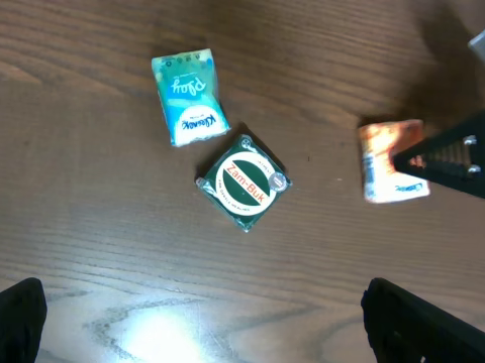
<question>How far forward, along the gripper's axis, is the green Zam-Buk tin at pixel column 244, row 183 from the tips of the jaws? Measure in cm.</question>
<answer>19.0 cm more.</answer>
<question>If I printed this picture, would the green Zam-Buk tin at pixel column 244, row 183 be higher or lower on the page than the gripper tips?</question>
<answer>In the picture, the green Zam-Buk tin at pixel column 244, row 183 appears higher than the gripper tips.</answer>
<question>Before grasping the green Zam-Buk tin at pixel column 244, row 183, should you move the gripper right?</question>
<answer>yes</answer>
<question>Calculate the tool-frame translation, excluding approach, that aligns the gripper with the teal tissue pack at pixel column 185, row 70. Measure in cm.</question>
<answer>The in-plane displacement from the gripper axis to the teal tissue pack at pixel column 185, row 70 amounts to 1.5 cm to the left and 3.6 cm up.</answer>
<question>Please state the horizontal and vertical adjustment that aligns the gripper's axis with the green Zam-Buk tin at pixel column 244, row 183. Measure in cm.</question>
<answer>In the tool frame, pointing the fingers straight at the green Zam-Buk tin at pixel column 244, row 183 calls for a shift of 3.6 cm to the right and 5.6 cm down.</answer>
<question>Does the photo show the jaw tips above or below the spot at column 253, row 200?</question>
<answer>The jaw tips appear below the spot at column 253, row 200 in the photo.</answer>
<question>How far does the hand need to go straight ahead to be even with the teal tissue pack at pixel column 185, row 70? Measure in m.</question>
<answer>0.217 m more.</answer>
